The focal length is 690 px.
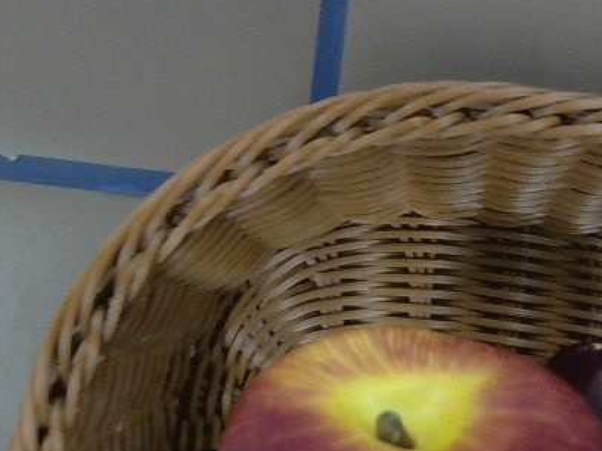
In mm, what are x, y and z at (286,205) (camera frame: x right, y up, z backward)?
(-4, 6, -211)

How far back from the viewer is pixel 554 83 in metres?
0.254

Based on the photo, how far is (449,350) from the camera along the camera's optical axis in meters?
0.150

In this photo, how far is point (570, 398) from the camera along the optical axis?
14.0 cm

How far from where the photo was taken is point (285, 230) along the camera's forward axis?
0.228m

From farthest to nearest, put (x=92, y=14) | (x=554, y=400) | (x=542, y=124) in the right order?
(x=92, y=14), (x=542, y=124), (x=554, y=400)

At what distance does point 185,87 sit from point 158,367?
0.322ft

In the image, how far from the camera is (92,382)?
199 mm

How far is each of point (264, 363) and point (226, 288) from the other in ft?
0.105

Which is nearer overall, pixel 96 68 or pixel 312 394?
pixel 312 394

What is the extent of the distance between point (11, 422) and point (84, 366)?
0.088m

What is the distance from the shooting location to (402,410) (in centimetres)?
13.5

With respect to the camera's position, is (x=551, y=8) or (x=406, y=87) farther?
(x=551, y=8)

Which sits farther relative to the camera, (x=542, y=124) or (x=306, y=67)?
(x=306, y=67)

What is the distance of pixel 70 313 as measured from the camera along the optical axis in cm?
19.2

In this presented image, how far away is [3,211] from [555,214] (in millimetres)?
196

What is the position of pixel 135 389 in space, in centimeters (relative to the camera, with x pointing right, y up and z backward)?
(-5.3, -5.3, -22.5)

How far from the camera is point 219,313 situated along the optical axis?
251 mm

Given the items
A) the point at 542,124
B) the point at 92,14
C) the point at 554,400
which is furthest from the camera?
the point at 92,14

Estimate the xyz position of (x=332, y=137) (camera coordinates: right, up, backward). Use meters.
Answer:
(0.009, 0.024, -0.189)

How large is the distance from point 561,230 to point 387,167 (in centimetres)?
8.3

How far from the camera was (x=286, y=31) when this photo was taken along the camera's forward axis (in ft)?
0.811

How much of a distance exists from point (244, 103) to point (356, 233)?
6.2cm
